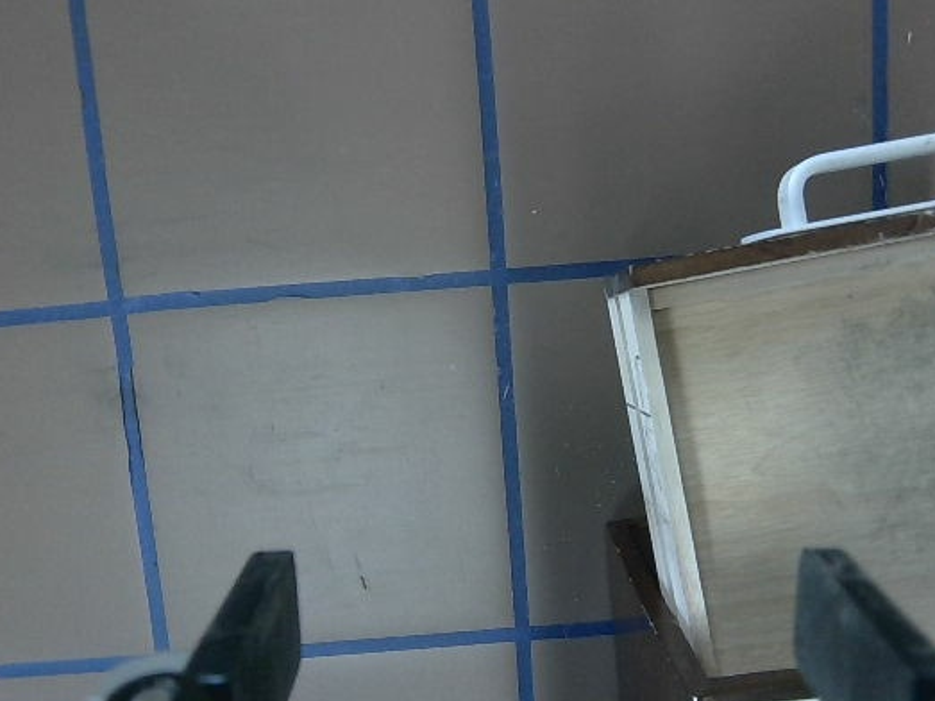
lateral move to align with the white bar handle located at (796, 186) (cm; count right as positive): 12.2
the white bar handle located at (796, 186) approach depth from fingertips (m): 0.237
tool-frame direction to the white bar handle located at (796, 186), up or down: up
